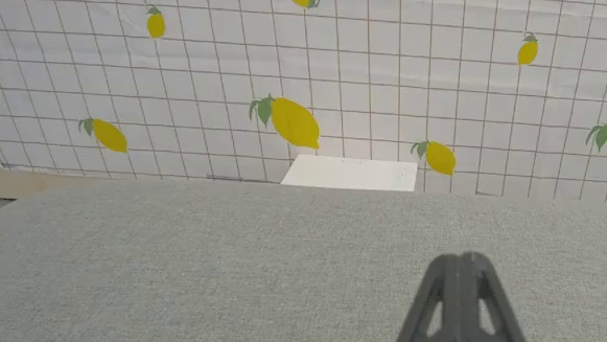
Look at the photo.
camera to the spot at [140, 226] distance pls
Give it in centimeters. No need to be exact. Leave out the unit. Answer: 39
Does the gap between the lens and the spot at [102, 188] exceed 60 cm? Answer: no
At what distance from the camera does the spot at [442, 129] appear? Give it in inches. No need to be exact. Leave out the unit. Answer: 34
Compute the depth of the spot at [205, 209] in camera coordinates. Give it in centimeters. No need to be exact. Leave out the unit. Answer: 40
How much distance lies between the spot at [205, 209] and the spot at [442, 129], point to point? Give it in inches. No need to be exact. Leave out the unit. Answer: 22
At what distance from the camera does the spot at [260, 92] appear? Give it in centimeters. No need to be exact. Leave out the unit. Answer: 92
